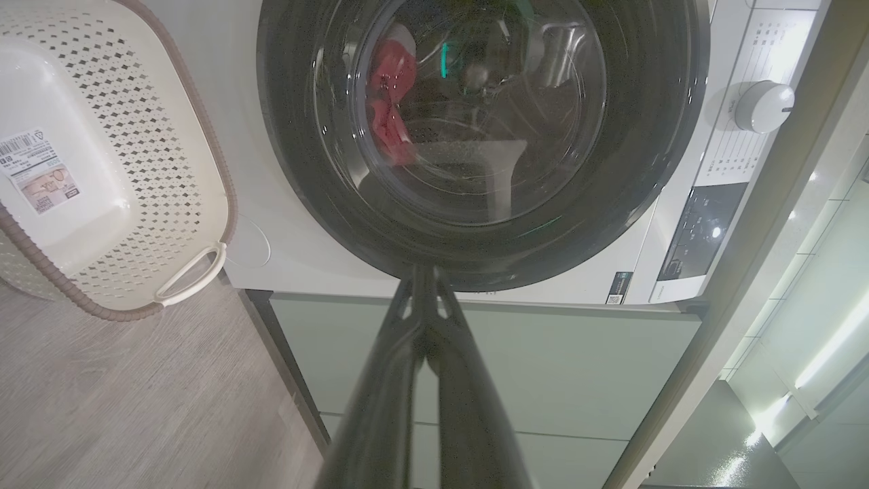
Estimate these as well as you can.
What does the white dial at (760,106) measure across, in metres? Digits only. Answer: 0.058
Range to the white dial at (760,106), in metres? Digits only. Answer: 0.355
